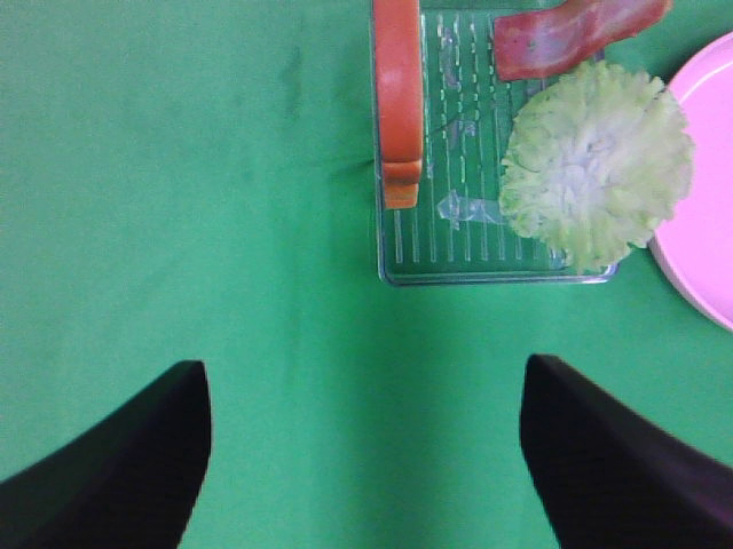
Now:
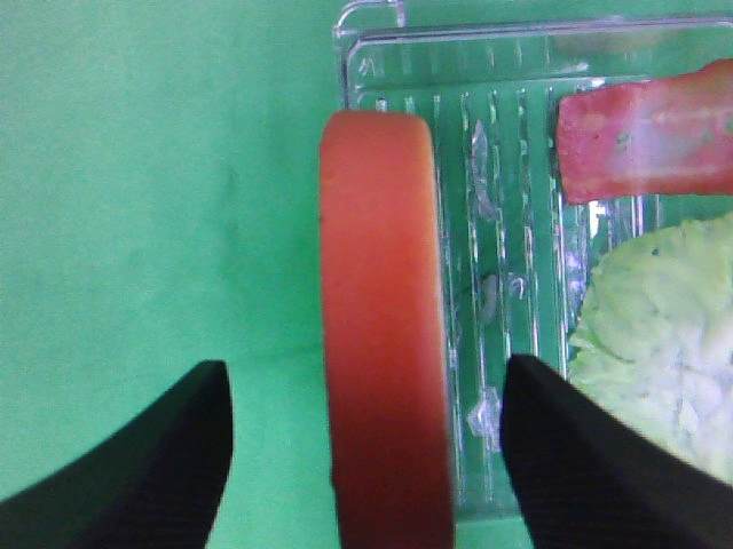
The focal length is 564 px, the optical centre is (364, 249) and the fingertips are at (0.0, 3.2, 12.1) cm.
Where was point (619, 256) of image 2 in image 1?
[529, 107]
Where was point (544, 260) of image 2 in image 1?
[486, 115]
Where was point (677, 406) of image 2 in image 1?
[563, 191]
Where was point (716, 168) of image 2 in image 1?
[578, 47]
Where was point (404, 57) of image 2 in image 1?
out of view
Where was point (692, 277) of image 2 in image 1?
[566, 108]
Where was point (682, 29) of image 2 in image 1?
out of view
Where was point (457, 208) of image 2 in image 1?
[433, 81]
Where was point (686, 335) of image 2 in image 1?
[565, 144]
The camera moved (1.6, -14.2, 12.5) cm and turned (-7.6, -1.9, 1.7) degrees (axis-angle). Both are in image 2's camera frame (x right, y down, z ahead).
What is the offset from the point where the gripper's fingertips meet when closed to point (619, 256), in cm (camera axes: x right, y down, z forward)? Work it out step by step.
Match in image 1: (529, 107)
Lens distortion: small
Corrected for the turn = (529, 107) rotated by (7.6, 1.9, -1.7) degrees = (552, 17)
Disparity in y = 17 − 256 = -239 px
Pixels from centre = 17 − 249 = -232 px
Depth = (focal length × move down − pixels from centre × move ahead) / disparity = (564 × (-14.2) − (-232) × 12.5) / (-239) = (-8008.8 − (-2900)) / (-239) = -5108.8 / (-239) = 21.4 cm
Right of the camera = (x − centre x) × depth / focal length = (619 − 364) × 21.4 / 564 = 9.7 cm
Down from the camera = (y − centre y) × depth / focal length = (256 − 249) × 21.4 / 564 = 0.3 cm
Offset = (right, down, depth) − fingertips = (9.7, 0.3, 21.4) − (0.0, 3.2, 12.1) = (9.7, -2.9, 9.3) cm
Would closing now pinch that exact spot? no
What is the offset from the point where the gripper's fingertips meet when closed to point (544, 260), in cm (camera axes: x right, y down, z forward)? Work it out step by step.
Match in image 1: (486, 115)
Lens distortion: small
Corrected for the turn = (486, 115) rotated by (7.6, 1.9, -1.7) degrees = (506, 27)
Disparity in y = 27 − 260 = -233 px
Pixels from centre = 27 − 249 = -222 px
Depth = (focal length × move down − pixels from centre × move ahead) / disparity = (564 × (-14.2) − (-222) × 12.5) / (-233) = (-8008.8 − (-2775)) / (-233) = -5233.8 / (-233) = 22.5 cm
Right of the camera = (x − centre x) × depth / focal length = (544 − 364) × 22.5 / 564 = 7.2 cm
Down from the camera = (y − centre y) × depth / focal length = (260 − 249) × 22.5 / 564 = 0.4 cm
Offset = (right, down, depth) − fingertips = (7.2, 0.4, 22.5) − (0.0, 3.2, 12.1) = (7.2, -2.8, 10.4) cm
Would closing now pinch that exact spot? no
